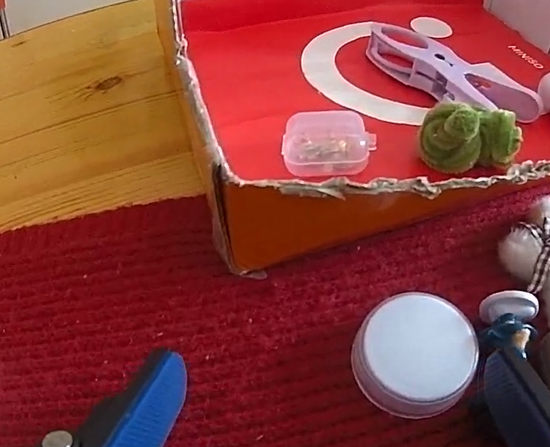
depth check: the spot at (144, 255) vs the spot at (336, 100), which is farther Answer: spot at (336, 100)
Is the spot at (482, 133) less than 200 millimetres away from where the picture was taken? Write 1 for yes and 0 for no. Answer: 1
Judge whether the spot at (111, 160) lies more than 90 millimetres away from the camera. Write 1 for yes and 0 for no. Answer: 1
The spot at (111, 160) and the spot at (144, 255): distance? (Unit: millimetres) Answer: 70
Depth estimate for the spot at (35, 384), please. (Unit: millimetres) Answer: 129
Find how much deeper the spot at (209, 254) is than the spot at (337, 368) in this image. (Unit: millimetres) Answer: 32
